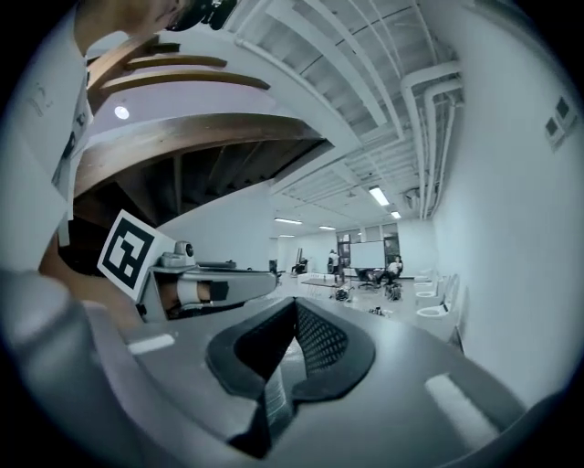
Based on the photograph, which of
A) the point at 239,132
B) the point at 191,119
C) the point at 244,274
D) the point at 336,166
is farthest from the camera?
the point at 336,166

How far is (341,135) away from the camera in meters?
1.186

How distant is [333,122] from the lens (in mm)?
1038

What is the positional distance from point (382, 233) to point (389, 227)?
0.303 meters

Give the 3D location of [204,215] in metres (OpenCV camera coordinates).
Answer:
(-1.125, -0.183, 1.520)

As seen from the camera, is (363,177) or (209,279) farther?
(363,177)

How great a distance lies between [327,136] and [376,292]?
4393 mm

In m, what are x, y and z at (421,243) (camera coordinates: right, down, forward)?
(3.863, 0.418, 3.377)

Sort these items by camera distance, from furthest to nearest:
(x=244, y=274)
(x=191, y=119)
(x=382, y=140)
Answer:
(x=382, y=140), (x=191, y=119), (x=244, y=274)

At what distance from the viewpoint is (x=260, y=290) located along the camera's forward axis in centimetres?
13.6

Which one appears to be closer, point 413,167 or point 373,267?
point 413,167

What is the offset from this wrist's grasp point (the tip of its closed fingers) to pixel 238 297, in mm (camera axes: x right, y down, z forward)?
(-49, 13, 15)

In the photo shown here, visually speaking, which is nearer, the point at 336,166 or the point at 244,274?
the point at 244,274

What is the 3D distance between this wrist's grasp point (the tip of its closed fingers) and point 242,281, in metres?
0.049

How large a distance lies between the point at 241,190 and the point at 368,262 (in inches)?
158.37

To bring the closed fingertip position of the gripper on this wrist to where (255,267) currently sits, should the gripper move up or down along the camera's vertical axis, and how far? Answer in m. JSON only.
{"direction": "down", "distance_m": 0.496}

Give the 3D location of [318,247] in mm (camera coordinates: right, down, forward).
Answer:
(821, 610, 4820)

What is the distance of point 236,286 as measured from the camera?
0.121 meters

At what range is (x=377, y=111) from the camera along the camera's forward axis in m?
0.822

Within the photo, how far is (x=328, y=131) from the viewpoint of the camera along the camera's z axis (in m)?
1.140

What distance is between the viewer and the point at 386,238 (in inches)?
162.00

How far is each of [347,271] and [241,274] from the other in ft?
17.911

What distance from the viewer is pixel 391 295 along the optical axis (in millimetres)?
2932

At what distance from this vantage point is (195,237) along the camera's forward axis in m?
1.420

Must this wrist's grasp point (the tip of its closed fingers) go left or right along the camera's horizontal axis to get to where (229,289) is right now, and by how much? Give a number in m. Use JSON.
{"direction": "left", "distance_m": 0.056}

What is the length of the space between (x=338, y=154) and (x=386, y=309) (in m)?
3.247

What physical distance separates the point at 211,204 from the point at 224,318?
1.881m
